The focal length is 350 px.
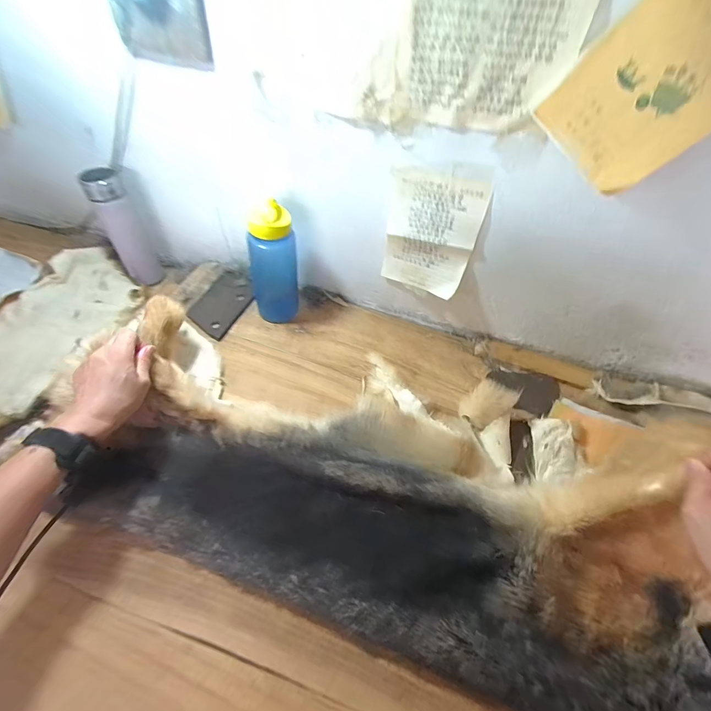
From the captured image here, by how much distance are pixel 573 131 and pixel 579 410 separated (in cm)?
41.7

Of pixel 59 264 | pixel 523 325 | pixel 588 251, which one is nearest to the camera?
pixel 588 251

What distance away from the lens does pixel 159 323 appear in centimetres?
52.2

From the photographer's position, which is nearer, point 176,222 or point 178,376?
point 178,376

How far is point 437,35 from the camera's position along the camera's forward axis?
378mm

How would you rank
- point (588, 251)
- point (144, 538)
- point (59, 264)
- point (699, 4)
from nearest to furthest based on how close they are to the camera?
point (699, 4) < point (144, 538) < point (588, 251) < point (59, 264)

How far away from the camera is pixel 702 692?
14.53 inches

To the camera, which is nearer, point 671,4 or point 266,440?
point 671,4

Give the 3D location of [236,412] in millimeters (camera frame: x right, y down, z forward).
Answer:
(-177, 85, 526)

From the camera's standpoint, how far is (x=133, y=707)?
35.5 centimetres

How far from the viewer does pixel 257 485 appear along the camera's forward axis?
0.479 meters

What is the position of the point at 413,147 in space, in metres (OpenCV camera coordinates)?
(0.078, -0.278, 0.473)

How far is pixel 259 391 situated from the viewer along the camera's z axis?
1.981 feet

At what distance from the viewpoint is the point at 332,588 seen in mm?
411

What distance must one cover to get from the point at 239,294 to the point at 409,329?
0.353 m

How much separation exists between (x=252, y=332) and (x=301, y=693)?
0.517 meters

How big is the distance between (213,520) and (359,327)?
41.2 cm

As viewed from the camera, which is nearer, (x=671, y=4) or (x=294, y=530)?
(x=671, y=4)

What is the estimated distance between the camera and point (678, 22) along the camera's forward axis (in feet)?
0.978

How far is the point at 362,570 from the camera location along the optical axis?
429 millimetres

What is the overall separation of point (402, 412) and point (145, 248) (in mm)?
673

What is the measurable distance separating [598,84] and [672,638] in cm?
59.8

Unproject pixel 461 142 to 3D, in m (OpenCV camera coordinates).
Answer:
(0.135, -0.272, 0.451)
